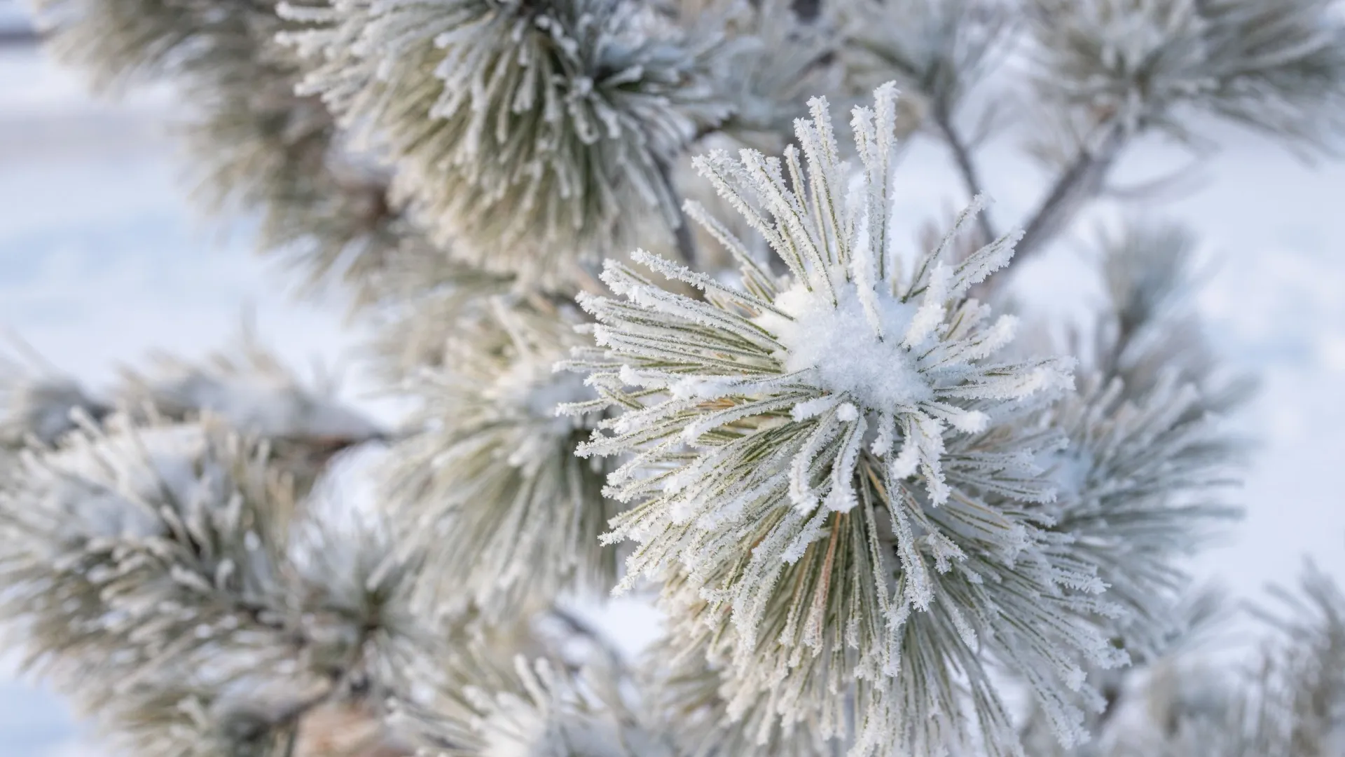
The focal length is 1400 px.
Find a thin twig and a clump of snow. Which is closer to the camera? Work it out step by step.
Thin twig: at (1071, 191), depth ≈ 53.1 cm
Clump of snow: at (850, 345), depth ≈ 30.2 cm
Comparison: 30.2 < 53.1
Closer to the camera: clump of snow
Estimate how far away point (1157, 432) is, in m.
0.385
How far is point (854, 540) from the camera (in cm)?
32.1
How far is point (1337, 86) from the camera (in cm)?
51.7
